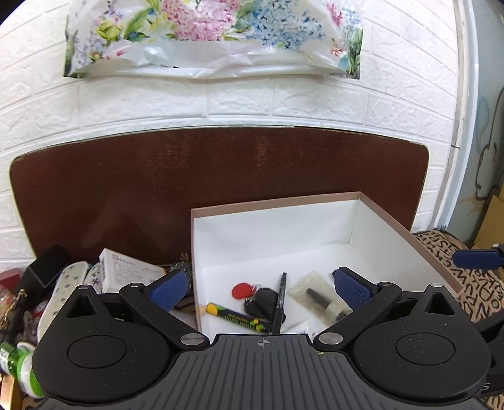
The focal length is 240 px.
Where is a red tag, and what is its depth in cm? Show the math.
Location: (242, 291)
Endpoints: (232, 294), (253, 287)
Size in pixels = √((253 - 232)² + (294 - 287)²) = 22 px
Real size ≈ 3.5 cm
Depth = focal length × real size / size in pixels = 240 × 3.5 / 22 = 38.2 cm
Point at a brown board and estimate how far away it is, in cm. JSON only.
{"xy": [125, 194], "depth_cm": 31.1}
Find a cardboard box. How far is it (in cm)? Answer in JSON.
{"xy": [251, 242], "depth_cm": 39.8}
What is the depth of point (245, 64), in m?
0.28
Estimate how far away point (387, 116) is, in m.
0.42
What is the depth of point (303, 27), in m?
0.24
